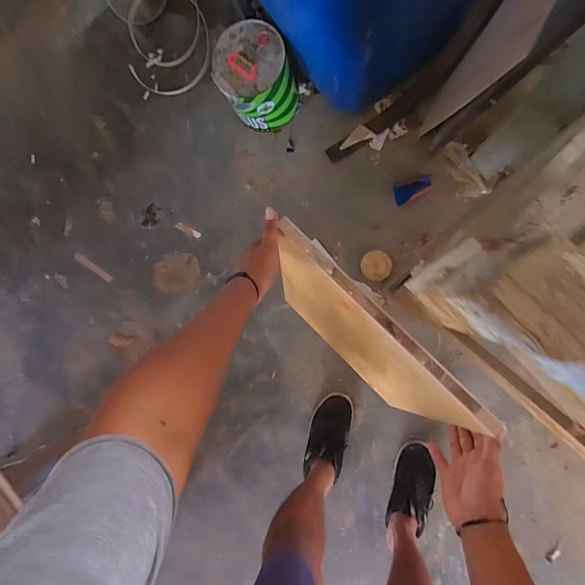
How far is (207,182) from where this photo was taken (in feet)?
3.811

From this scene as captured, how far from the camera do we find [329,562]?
1.074m

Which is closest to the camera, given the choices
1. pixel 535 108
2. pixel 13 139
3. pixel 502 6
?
pixel 535 108

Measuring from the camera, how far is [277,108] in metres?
1.041

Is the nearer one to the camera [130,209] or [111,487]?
[111,487]

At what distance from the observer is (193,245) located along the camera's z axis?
1154mm

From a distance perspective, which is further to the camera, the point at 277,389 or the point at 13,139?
the point at 13,139

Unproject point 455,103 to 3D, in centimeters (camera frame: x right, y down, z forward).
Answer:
(41.3, -47.9, 94.2)

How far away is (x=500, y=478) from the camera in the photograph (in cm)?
44.1

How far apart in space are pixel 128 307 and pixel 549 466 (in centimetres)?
126.8

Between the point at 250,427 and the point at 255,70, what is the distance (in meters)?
0.989

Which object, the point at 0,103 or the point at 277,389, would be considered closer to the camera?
the point at 277,389

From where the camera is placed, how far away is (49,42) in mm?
1268

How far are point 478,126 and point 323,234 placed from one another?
47.9 centimetres

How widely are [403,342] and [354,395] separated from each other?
0.622 metres

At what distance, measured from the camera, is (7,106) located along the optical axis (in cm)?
130.8

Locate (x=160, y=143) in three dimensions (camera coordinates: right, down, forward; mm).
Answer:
(-418, -474, 1183)

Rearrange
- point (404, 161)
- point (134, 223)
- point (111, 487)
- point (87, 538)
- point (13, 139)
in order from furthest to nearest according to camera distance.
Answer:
point (13, 139) → point (134, 223) → point (404, 161) → point (111, 487) → point (87, 538)

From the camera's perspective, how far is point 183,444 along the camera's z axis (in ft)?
0.965

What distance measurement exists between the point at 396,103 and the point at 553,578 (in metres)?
1.338

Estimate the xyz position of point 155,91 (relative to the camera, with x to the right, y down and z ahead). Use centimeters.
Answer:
(-43.7, -63.9, 118.4)

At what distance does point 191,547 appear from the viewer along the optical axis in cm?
111.6

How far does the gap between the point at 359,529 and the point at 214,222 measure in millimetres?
992
